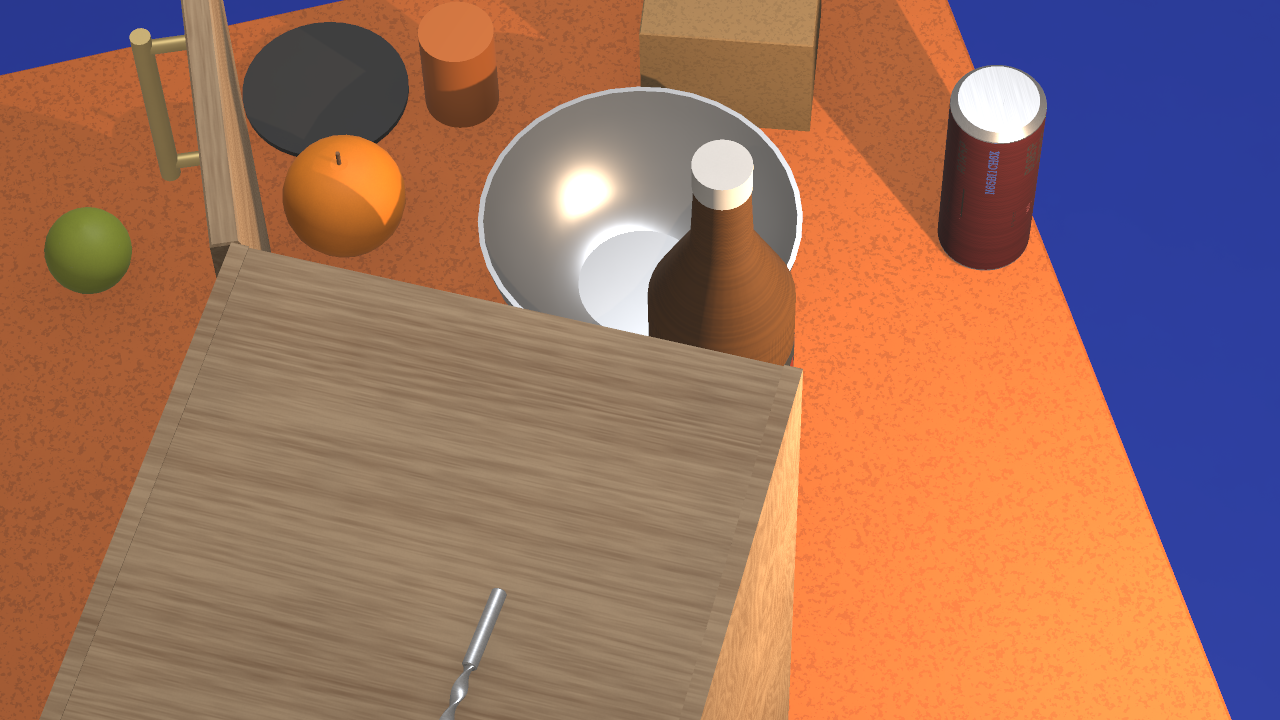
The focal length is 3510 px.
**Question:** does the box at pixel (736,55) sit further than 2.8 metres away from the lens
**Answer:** Nope

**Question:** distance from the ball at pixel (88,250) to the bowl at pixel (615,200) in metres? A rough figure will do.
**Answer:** 0.3

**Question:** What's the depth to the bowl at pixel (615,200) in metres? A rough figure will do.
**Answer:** 2.0

